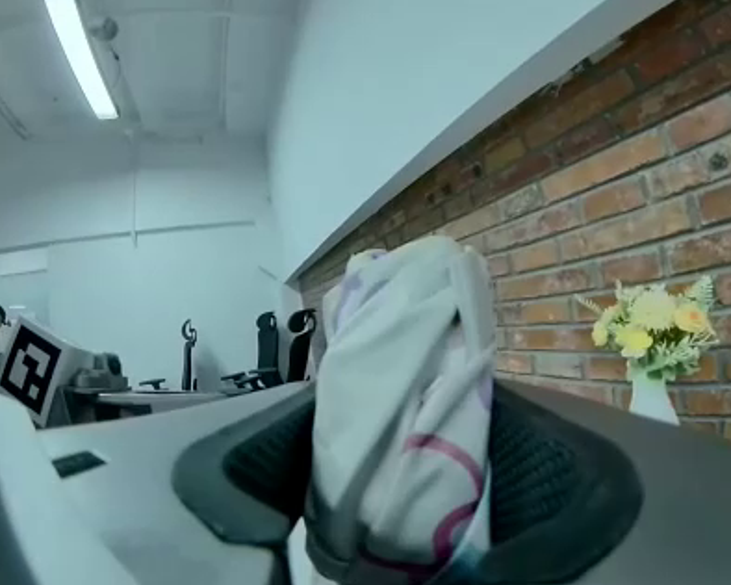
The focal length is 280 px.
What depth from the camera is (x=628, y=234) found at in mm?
322

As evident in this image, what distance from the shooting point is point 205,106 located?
213.8 cm

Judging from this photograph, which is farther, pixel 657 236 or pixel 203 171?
pixel 203 171

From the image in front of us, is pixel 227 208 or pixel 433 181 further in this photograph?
pixel 227 208

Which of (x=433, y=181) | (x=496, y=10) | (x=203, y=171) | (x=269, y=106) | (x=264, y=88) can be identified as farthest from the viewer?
(x=203, y=171)

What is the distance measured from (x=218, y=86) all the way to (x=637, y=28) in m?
2.778

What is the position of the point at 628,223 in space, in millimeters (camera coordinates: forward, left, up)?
(317, -407, 91)

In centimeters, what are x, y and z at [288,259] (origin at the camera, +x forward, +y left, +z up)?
(217.1, 60.0, 24.7)

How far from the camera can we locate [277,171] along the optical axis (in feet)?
7.058

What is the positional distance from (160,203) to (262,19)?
6.102ft

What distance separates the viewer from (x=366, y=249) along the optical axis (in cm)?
120.9

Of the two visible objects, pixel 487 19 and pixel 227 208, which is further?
pixel 227 208

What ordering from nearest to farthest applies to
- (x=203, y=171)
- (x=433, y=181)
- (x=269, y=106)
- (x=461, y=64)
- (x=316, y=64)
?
(x=461, y=64) → (x=433, y=181) → (x=316, y=64) → (x=269, y=106) → (x=203, y=171)

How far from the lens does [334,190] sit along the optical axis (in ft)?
3.408

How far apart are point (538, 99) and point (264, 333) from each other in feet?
8.320

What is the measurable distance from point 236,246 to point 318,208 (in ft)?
5.400

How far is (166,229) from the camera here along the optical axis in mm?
2346

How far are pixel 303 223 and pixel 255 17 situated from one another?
4.717 ft

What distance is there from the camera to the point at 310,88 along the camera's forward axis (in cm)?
114.3

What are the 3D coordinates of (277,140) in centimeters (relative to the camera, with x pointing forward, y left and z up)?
(202.2, 74.1, 118.3)

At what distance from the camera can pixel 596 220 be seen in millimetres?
364

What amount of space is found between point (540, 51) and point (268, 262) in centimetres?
270.4

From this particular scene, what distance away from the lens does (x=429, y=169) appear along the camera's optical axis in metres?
0.726
